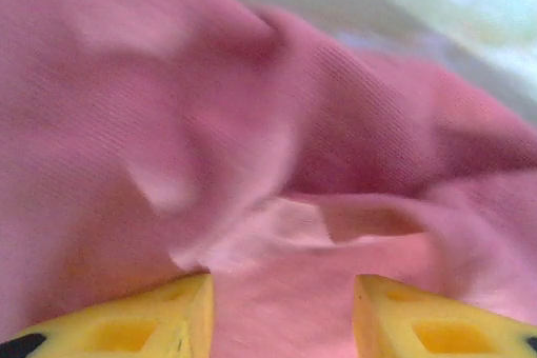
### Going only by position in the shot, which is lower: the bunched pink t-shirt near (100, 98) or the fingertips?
The fingertips.

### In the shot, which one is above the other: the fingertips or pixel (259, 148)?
Pixel (259, 148).

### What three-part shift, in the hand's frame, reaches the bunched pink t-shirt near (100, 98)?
35mm left, then 41mm up, then 4mm forward.

